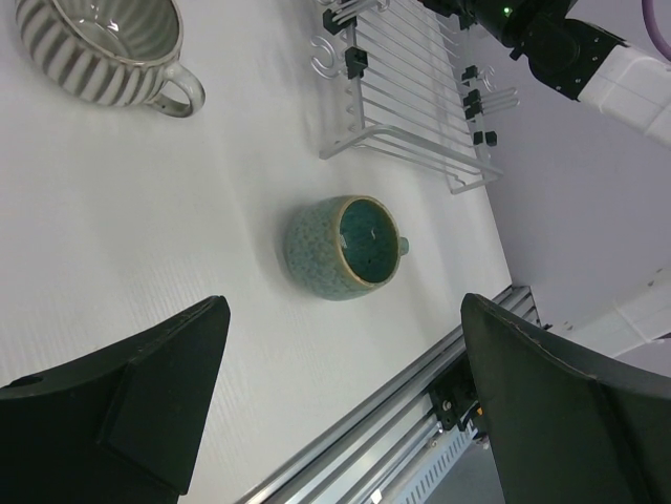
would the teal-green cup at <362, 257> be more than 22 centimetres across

No

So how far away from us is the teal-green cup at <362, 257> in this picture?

Around 44.3 centimetres

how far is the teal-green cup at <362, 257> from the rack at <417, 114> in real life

Around 32.8 centimetres

